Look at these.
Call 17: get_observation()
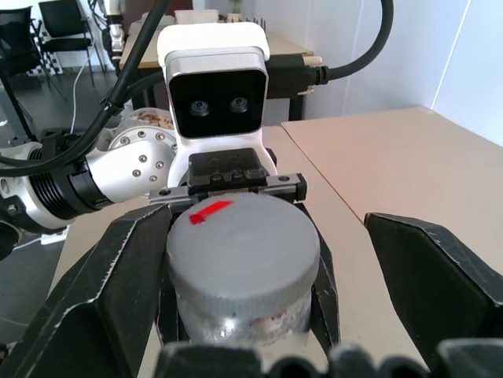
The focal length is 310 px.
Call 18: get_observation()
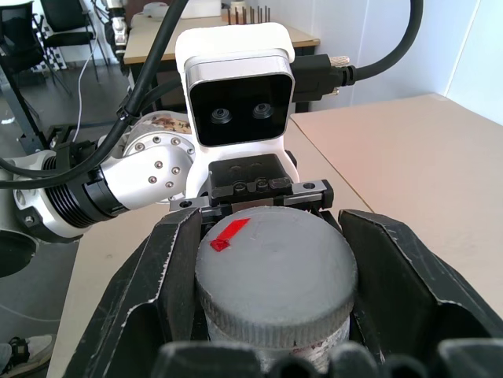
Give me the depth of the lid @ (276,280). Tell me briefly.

I'd say 81 millimeters.

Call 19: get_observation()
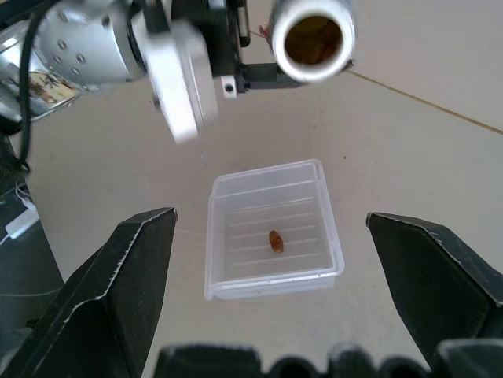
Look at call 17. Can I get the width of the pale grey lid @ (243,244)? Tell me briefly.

It's about 43 millimeters across.

